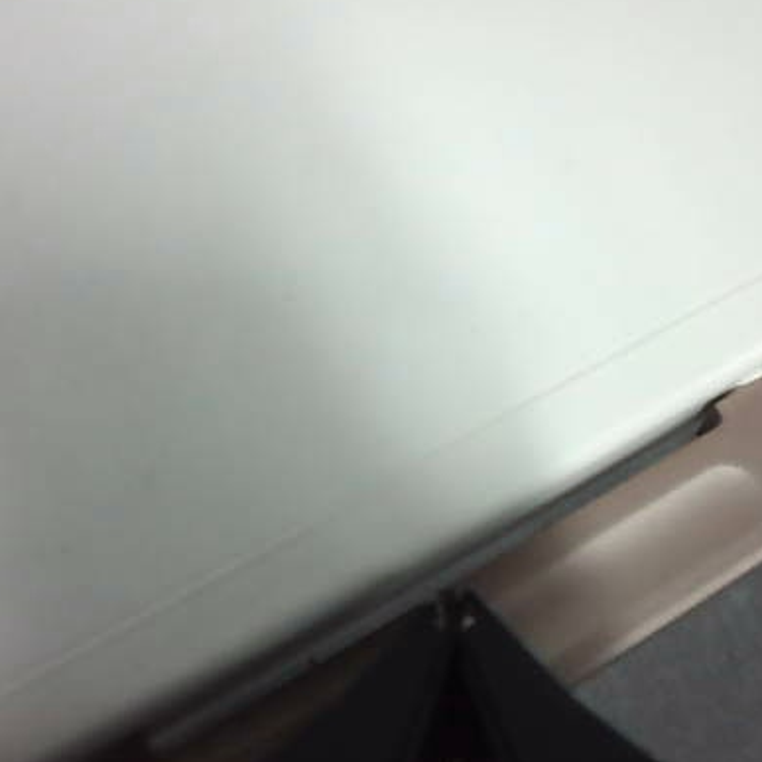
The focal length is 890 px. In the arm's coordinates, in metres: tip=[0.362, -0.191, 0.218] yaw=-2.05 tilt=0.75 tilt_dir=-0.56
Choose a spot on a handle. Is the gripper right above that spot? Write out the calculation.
Handle: at (674, 554)
Where the gripper would land: (459, 661)
Error right in the picture ~ 0.035 m
Error up in the picture ~ 0.019 m
Picture right, in the arm's axes = (cos(yaw), sin(yaw)) = (cos(-2.05), sin(-2.05)) = (-0.461, -0.887)
Picture up, in the arm's axes = (-sin(yaw), cos(yaw)) = (0.887, -0.461)
Move = error right * picture right + error up * picture up = 0.035 * (-0.461, -0.887) + 0.019 * (0.887, -0.461) = (0.001, -0.040) m
Target = tip + move = (0.362, -0.191) + (0.001, -0.040) = (0.363, -0.231) m
Length of the move = sqrt(0.001**2 + (-0.040)**2) = 0.040 m
Lined up (within 0.02 m)? 0.040 >= 0.02, so no
